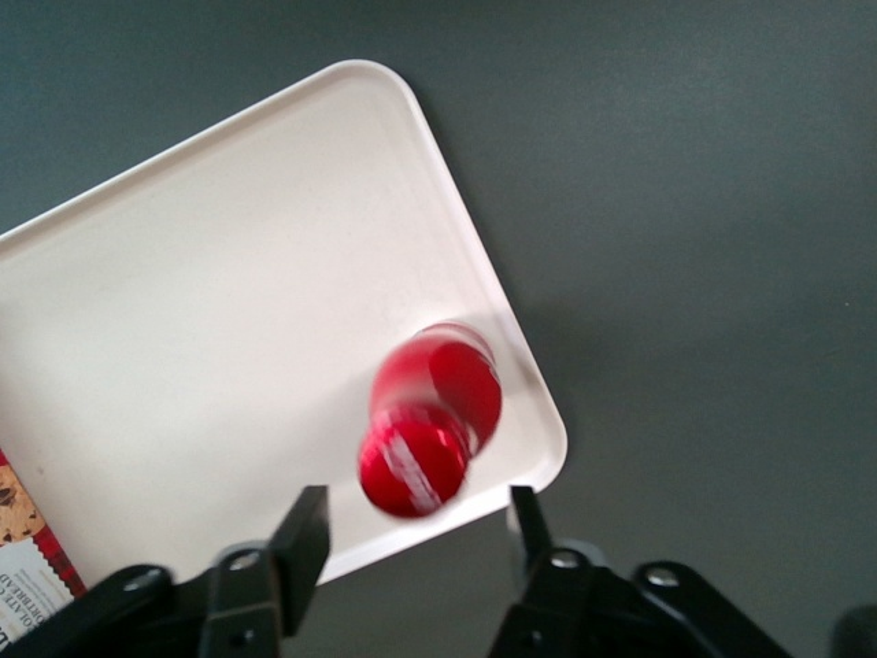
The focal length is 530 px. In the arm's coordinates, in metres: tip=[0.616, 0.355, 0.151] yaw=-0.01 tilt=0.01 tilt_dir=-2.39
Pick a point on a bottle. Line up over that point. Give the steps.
Bottle: at (436, 394)
Where the gripper would land: (411, 511)
Gap right in the image ≈ 0.008 m
Gap up in the image ≈ 0.029 m
Image right, in the arm's axes = (cos(yaw), sin(yaw)) = (cos(-0.01), sin(-0.01)) = (1.000, -0.010)
Image up, in the arm's axes = (-sin(yaw), cos(yaw)) = (0.010, 1.000)
Move = gap right · image right + gap up · image up = 0.008 · (1.000, -0.010) + 0.029 · (0.010, 1.000) = (0.008, 0.029) m
New position = tip + move = (0.616, 0.355) + (0.008, 0.029) = (0.624, 0.384) m
Distance to move = √(0.008² + 0.029²) = 0.030 m
Already lined up (within 0.02 m)? 0.030 ≥ 0.02, so no
